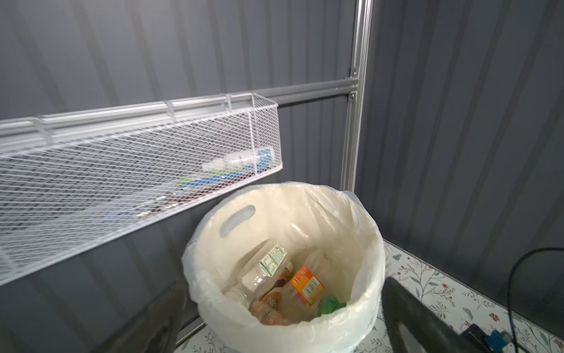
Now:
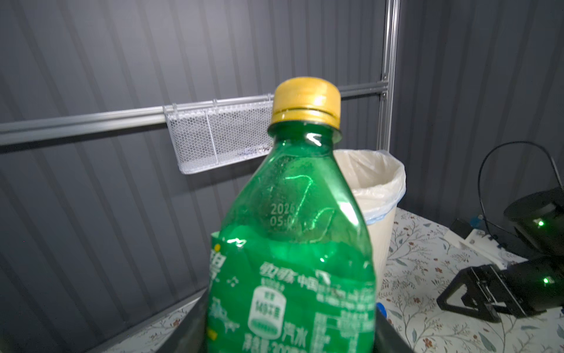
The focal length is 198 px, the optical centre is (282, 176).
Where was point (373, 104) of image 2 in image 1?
[339, 106]
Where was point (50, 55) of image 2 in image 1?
out of view
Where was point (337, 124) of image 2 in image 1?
moved
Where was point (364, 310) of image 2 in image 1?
moved
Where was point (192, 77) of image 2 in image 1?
out of view
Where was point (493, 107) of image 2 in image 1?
[484, 126]
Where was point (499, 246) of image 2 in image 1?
out of view
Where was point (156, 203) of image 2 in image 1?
out of view
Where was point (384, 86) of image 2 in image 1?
[353, 84]
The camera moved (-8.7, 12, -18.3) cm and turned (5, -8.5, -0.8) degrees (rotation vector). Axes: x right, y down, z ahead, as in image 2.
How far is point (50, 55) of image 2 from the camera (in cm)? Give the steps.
Match in image 1: out of view, so can't triangulate
Depth: about 33.6 cm
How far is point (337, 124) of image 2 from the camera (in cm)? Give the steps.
Match in image 1: it moved, so can't triangulate
Depth: about 8.4 cm
